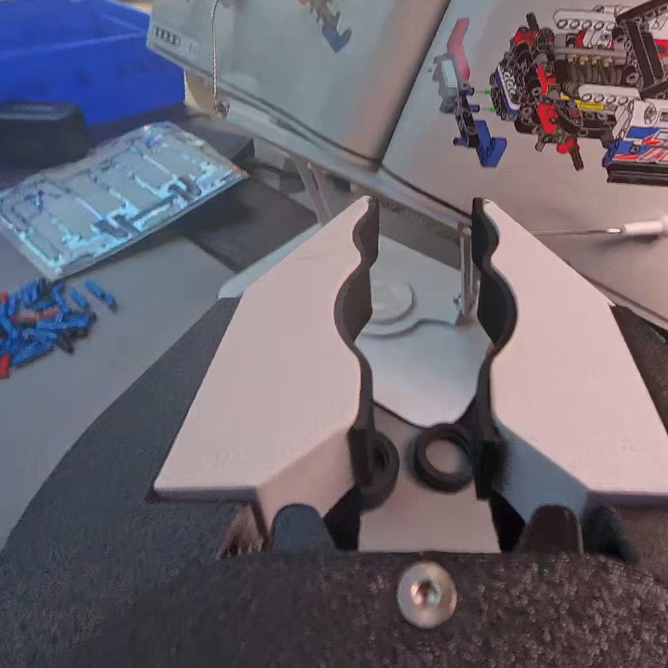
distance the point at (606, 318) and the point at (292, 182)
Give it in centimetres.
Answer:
52.4 centimetres.
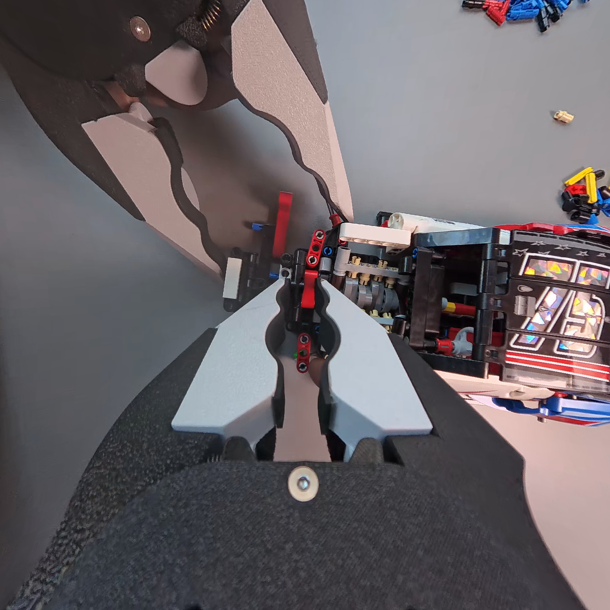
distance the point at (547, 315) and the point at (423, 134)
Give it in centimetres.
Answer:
15.5 centimetres.
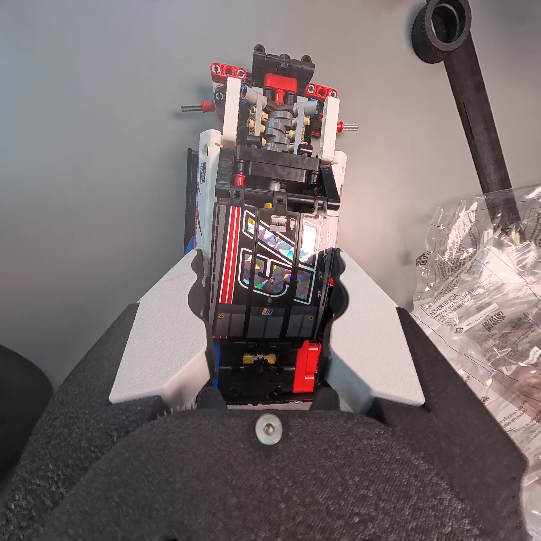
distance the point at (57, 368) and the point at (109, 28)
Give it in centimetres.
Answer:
25.7 centimetres.
